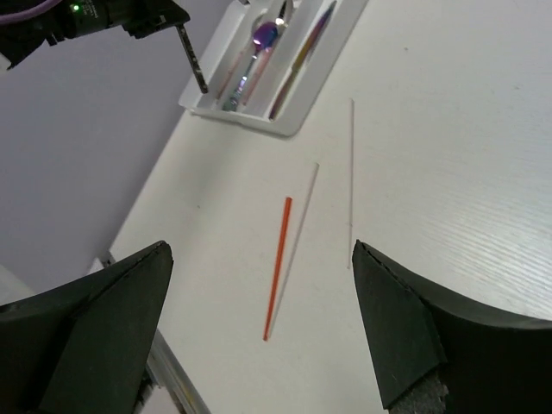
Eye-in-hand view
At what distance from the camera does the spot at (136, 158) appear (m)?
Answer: 0.798
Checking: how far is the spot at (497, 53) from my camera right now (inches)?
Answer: 13.8
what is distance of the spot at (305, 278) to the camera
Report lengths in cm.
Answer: 40.8
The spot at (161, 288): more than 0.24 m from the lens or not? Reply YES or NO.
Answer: NO.
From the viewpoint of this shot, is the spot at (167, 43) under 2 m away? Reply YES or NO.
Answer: YES.
